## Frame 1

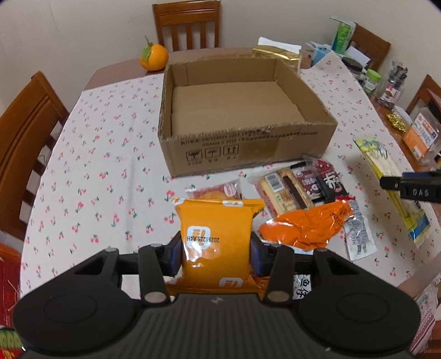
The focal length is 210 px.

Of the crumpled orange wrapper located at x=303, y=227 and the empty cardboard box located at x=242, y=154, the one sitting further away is the empty cardboard box.
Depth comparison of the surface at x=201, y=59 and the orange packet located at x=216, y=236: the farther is the surface at x=201, y=59.
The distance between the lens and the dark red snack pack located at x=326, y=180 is 27.1 centimetres.
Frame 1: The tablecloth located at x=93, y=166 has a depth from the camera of 31.0 centimetres.
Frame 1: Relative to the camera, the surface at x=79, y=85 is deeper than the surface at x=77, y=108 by 70.6 centimetres.
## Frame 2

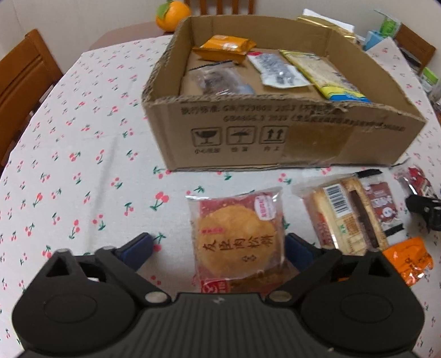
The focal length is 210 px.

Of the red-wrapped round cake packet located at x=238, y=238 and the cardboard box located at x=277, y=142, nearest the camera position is the red-wrapped round cake packet.
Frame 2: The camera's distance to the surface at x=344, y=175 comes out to 17.5 centimetres.
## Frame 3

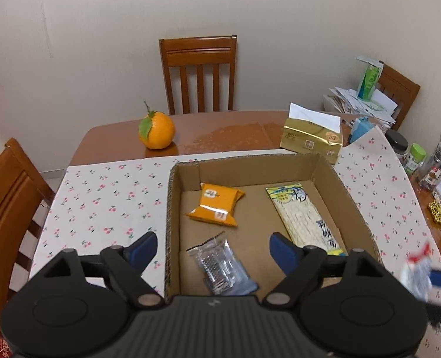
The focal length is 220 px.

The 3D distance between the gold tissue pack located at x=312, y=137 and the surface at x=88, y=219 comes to 45.2 centimetres.
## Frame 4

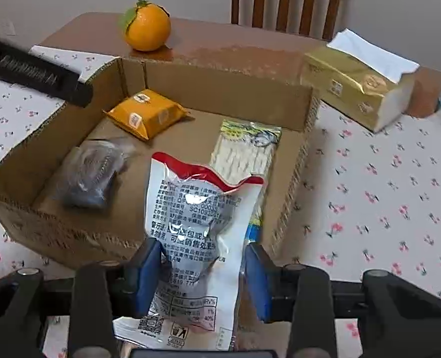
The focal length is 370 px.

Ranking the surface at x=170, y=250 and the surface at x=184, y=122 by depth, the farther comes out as the surface at x=184, y=122.
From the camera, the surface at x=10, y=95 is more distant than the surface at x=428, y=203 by 13.2 centimetres.
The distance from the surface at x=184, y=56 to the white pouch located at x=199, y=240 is 48.4 centimetres.
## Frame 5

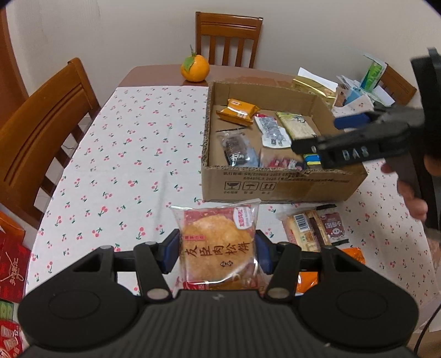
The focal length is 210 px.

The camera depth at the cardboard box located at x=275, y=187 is 27.0 centimetres.
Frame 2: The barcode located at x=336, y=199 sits 14.7 centimetres from the camera.
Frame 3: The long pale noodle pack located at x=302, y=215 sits 30.8 centimetres from the camera.
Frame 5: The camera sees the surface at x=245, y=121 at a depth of 37.0 centimetres.
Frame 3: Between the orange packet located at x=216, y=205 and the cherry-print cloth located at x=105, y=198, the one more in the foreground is the orange packet.
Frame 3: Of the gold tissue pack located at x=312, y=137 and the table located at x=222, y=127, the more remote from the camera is the table.
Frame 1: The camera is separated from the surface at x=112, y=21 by 84.3 centimetres.
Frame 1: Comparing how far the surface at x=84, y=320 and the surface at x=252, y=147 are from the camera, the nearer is the surface at x=84, y=320.
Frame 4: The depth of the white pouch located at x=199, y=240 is 14.3 centimetres.
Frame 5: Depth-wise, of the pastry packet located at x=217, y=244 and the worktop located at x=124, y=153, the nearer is the pastry packet.
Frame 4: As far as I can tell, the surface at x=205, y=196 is 14.9 centimetres from the camera.
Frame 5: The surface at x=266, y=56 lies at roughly 110.8 centimetres from the camera.
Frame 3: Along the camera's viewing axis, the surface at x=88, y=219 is 32.6 centimetres out.
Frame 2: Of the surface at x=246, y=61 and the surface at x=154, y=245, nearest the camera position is the surface at x=154, y=245.
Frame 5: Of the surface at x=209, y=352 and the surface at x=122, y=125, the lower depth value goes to the surface at x=209, y=352.
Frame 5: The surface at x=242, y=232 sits 14.1 centimetres from the camera.
